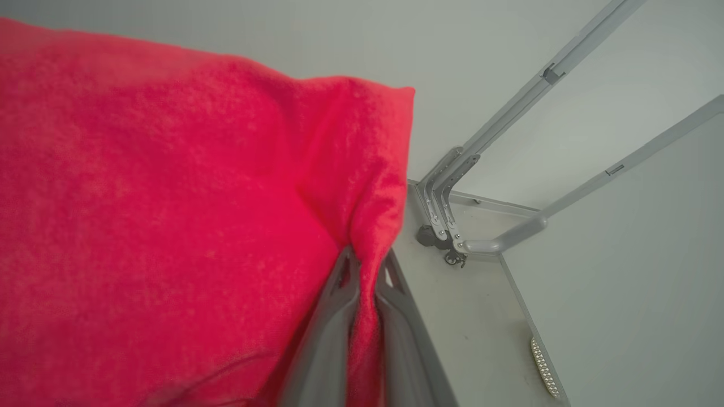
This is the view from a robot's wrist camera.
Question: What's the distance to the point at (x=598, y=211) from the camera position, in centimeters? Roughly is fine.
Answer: 62 cm.

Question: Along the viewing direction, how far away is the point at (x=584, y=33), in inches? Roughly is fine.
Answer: 21 in.

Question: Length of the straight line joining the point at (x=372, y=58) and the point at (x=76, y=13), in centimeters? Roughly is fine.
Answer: 45 cm.

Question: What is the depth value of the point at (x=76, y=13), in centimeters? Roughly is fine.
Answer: 37 cm.

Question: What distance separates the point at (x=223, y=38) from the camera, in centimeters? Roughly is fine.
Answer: 44 cm.

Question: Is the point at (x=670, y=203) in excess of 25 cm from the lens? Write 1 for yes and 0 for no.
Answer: 1

